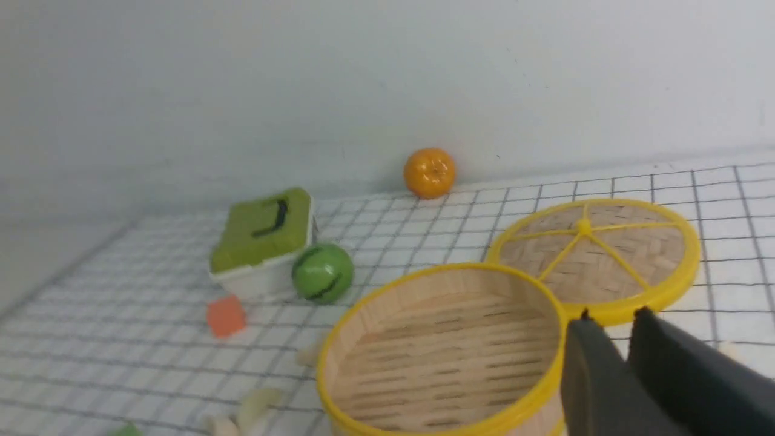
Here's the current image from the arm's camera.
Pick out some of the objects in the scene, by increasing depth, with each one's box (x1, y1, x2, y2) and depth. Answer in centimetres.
1. beige piece: [718, 342, 739, 362], 46.8 cm
2. round wooden bowl: [317, 263, 566, 436], 51.6 cm
3. beige piece: [236, 388, 284, 435], 56.3 cm
4. round wooden lid: [487, 199, 701, 325], 56.5 cm
5. beige piece: [500, 204, 686, 304], 56.6 cm
6. beige piece: [295, 337, 325, 368], 60.7 cm
7. green ball: [292, 243, 354, 303], 65.4 cm
8. orange block: [207, 295, 246, 338], 67.6 cm
9. green and white box: [210, 187, 317, 300], 71.2 cm
10. green block: [210, 187, 312, 274], 73.9 cm
11. orange ball: [404, 148, 456, 199], 83.0 cm

